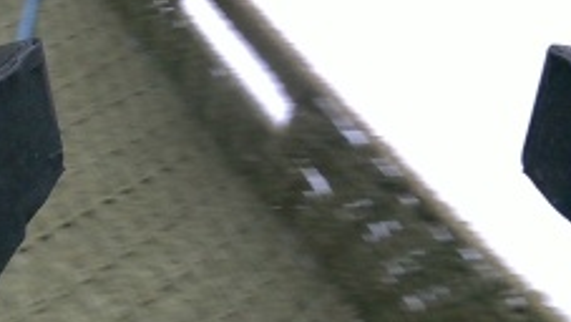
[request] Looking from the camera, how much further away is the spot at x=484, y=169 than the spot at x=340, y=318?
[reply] 0.068 m.
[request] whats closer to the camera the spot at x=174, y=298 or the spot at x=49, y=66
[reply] The spot at x=174, y=298.
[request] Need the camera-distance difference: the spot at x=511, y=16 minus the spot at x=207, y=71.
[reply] 0.157 m.
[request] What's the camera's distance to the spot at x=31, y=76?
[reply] 0.086 m.
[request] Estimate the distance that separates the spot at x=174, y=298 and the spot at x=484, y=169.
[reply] 0.196 m.
